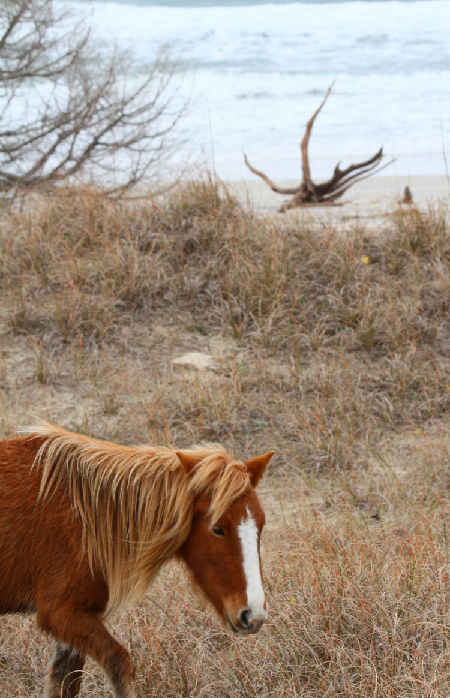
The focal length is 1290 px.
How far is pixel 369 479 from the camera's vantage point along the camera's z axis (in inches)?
338

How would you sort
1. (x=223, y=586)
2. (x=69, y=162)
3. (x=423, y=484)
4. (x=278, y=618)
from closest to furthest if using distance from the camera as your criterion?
(x=223, y=586) → (x=278, y=618) → (x=423, y=484) → (x=69, y=162)

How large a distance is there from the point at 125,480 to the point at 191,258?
27.8ft

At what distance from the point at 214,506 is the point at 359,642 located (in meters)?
1.44

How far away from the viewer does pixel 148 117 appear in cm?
1775

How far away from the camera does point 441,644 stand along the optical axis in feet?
16.8

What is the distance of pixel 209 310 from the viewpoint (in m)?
12.1

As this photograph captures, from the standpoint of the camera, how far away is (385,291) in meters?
11.9

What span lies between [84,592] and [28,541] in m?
0.27

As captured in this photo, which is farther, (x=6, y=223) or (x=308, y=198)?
(x=308, y=198)

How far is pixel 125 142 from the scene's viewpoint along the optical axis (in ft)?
56.2

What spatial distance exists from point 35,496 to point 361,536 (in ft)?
9.08

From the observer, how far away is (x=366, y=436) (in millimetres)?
9508

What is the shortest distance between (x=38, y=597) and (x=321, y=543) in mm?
2673

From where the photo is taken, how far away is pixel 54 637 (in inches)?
166

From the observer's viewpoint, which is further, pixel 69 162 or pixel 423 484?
pixel 69 162

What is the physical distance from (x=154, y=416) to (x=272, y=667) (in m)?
4.74

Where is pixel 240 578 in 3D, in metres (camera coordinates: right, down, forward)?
(0.05, 0.71, 3.97)

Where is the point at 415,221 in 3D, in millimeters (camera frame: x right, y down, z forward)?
(1939, -1298, 13086)

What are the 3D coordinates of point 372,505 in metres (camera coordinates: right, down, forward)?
(0.94, 1.00, 8.21)

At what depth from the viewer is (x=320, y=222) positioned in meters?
13.6

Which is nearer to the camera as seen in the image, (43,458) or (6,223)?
(43,458)

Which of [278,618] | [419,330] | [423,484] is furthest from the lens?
[419,330]
